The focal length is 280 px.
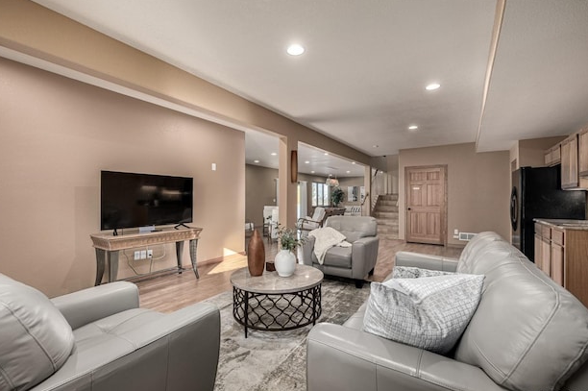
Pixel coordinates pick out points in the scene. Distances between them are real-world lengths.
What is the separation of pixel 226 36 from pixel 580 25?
2.40 metres

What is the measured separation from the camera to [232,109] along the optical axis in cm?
354

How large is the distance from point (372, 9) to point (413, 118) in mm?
3013

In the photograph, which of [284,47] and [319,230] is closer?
[284,47]

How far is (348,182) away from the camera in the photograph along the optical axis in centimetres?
1594

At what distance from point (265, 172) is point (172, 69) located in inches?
317

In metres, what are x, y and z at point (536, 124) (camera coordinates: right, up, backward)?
(3.48, 1.02, -3.99)

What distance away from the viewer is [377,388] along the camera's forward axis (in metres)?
0.98

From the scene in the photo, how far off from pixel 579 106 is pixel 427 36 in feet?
7.65

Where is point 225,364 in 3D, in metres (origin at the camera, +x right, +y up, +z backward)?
(-0.47, -1.16, -1.89)

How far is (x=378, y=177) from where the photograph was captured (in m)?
11.5

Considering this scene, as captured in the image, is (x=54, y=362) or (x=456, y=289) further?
(x=456, y=289)

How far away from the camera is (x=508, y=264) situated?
1.20 meters

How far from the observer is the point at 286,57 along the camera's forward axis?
2622 mm

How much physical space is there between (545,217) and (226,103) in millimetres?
4725

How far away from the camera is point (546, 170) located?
13.3 ft

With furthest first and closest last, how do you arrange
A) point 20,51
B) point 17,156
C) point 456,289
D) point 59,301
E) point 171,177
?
point 171,177 → point 17,156 → point 20,51 → point 59,301 → point 456,289

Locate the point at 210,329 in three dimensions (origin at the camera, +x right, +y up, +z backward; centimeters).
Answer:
(-41, -67, -137)

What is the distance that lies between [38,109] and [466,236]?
26.5 ft

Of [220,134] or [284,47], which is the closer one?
[284,47]

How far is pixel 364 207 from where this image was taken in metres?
8.68

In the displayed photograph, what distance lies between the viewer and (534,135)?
4728 mm

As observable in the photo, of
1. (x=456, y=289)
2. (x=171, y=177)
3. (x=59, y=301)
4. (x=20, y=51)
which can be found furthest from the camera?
(x=171, y=177)
